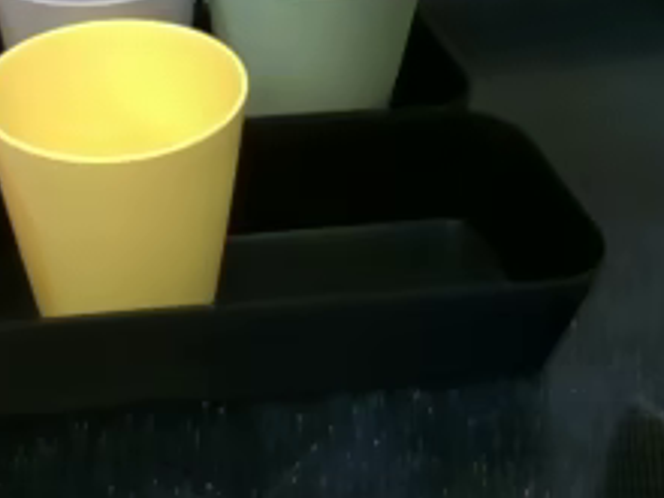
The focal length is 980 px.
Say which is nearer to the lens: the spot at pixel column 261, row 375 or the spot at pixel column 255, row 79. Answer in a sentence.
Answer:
Of the spot at pixel column 255, row 79 and the spot at pixel column 261, row 375, the one nearer the lens is the spot at pixel column 261, row 375.
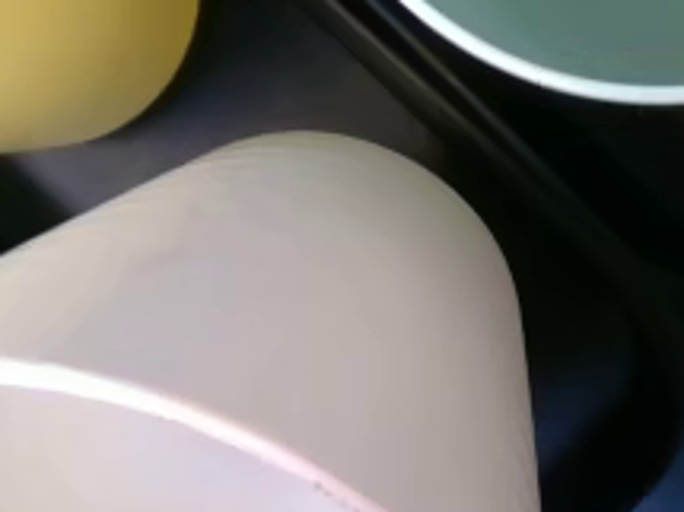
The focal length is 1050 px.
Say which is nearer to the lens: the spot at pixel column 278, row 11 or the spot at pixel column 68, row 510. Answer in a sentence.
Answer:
Of the spot at pixel column 68, row 510 and the spot at pixel column 278, row 11, the one nearer the lens is the spot at pixel column 68, row 510.
